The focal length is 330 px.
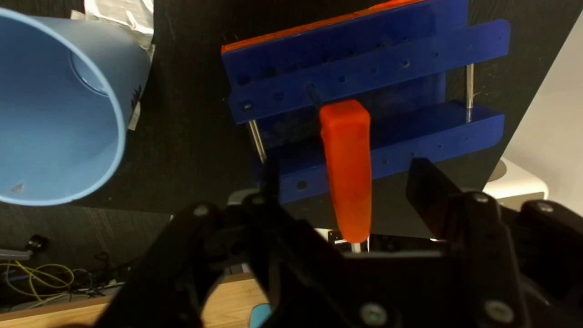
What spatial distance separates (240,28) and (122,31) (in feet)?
0.28

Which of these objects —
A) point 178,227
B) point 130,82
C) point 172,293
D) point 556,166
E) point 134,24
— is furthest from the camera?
point 556,166

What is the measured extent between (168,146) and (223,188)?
0.07 metres

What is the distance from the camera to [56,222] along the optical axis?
4.706 feet

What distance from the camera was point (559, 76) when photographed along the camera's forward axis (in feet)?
3.79

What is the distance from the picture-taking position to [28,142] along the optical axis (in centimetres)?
18.3

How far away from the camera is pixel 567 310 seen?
0.10m

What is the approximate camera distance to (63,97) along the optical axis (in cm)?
22.6

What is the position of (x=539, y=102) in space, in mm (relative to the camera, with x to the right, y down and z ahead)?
(917, -231, 1242)

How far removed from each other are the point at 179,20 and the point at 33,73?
0.10 m

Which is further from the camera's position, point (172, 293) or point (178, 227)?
point (178, 227)

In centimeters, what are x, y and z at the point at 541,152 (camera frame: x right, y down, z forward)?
(93.7, -4.8, 125.9)

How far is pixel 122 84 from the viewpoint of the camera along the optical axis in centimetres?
16.7

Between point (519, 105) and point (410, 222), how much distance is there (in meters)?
0.16

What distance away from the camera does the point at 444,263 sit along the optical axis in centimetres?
9.3

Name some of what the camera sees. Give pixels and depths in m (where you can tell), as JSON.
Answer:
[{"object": "blue platform", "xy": [392, 58]}, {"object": "orange handle", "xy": [348, 137]}, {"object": "light blue cup", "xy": [50, 122], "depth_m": 0.202}]

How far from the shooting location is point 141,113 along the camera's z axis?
288 millimetres

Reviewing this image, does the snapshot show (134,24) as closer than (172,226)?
No
